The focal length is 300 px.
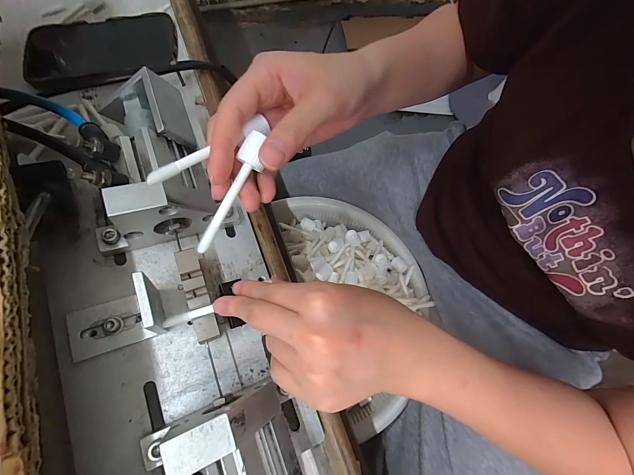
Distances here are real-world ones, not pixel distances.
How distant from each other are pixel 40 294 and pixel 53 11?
388 mm

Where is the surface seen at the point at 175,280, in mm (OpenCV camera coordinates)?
(-118, 36, 252)

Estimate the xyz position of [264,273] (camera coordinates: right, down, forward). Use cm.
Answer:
(-4.8, 3.3, 27.7)

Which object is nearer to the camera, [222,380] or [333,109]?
[333,109]

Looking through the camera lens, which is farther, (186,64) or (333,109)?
(186,64)

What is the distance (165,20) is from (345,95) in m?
0.311

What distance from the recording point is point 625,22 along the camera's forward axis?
23.6cm

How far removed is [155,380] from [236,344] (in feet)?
0.203

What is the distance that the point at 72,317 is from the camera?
216mm

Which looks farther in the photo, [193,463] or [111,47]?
[111,47]

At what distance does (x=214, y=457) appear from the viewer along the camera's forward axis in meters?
0.164

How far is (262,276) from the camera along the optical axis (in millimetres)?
276

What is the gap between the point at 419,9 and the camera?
1.302m

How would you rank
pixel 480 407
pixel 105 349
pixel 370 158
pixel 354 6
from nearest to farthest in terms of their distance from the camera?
1. pixel 480 407
2. pixel 105 349
3. pixel 370 158
4. pixel 354 6

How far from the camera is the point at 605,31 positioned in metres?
0.244

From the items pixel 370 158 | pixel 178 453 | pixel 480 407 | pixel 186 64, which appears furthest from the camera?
pixel 370 158

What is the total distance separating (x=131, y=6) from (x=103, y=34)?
0.220 ft

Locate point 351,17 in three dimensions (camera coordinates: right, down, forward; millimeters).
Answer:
(151, -959, 1313)

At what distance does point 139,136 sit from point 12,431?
0.589 ft

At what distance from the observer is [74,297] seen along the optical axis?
22.8 centimetres

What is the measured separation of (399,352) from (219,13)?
1.578 meters

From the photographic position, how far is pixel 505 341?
361 millimetres

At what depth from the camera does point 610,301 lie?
0.216 meters
